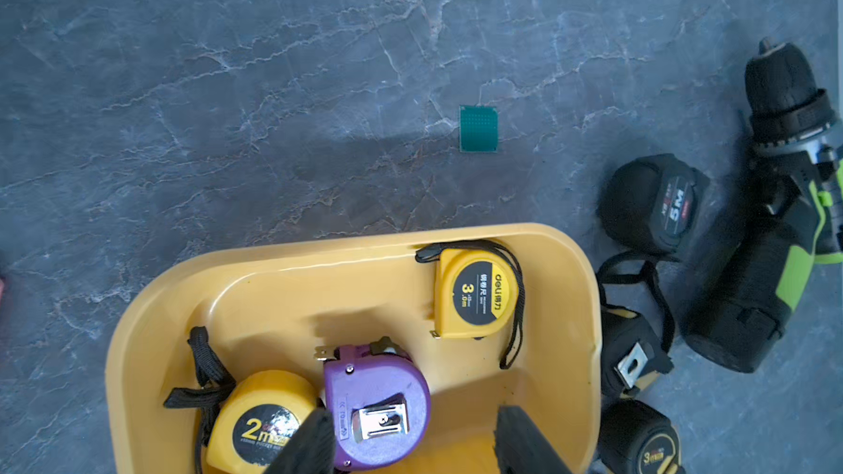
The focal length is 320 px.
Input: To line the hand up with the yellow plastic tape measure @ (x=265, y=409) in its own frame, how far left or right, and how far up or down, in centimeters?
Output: left: 8.2 cm; down: 7.0 cm
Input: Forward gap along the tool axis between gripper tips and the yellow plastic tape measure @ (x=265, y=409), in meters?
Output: about 0.061 m
